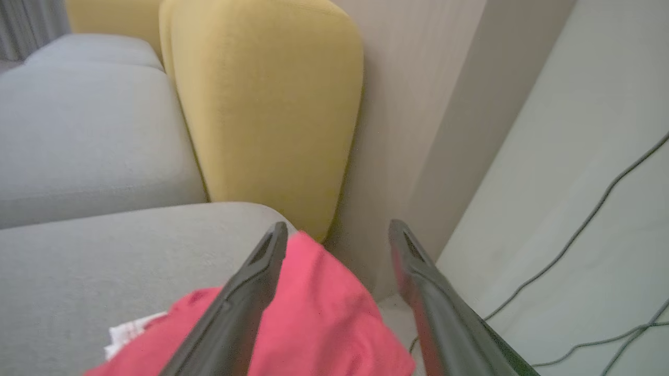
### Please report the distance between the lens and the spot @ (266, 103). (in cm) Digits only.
46.1

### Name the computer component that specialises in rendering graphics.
The graphics processing unit (GPU)

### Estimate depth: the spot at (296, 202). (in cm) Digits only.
59.3

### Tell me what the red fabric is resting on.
It is resting on the grey seat of the sofa.

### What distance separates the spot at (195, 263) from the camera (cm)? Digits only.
29.9

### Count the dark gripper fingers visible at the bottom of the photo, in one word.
Two

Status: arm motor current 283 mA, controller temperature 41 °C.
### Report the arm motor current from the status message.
The arm motor current is 283 mA.

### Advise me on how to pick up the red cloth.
Pinch a raised fold of the fabric gently between the fingers and lift it slowly so it doesn't snag.

